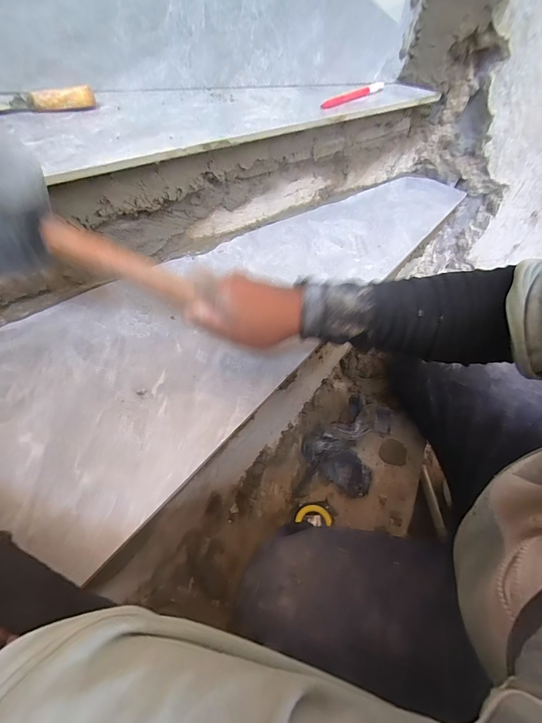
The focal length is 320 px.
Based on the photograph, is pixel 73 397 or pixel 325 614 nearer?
pixel 325 614

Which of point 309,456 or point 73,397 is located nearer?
point 73,397

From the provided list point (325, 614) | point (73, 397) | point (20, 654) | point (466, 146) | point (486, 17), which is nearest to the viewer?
point (20, 654)

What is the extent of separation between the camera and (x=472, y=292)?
1.033 ft

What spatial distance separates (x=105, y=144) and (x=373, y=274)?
390mm

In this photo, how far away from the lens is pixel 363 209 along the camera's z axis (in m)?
0.605

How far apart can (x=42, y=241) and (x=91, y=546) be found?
26.8 cm

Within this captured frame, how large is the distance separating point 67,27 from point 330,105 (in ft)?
1.140

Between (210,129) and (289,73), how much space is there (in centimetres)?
20.6

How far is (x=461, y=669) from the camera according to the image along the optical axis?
27.7 centimetres

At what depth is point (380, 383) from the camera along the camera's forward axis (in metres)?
0.683

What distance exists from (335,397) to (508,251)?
21.89 inches

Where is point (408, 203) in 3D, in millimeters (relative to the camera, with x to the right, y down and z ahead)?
(265, -305, 622)

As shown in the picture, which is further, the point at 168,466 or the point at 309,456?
the point at 309,456

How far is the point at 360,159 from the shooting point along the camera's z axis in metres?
0.584

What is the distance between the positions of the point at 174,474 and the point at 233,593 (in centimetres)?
27.9

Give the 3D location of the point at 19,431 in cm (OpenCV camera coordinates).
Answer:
(-26.3, 7.3, 33.6)

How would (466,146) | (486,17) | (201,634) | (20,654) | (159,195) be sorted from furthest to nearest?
(466,146) > (486,17) > (159,195) > (201,634) > (20,654)

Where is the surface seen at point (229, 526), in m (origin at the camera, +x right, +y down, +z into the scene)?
(-0.068, 0.271, 0.529)

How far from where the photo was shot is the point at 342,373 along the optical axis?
2.301ft

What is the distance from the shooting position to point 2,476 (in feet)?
1.014

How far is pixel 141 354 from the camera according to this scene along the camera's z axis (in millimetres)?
398

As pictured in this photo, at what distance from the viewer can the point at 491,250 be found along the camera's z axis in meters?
0.763
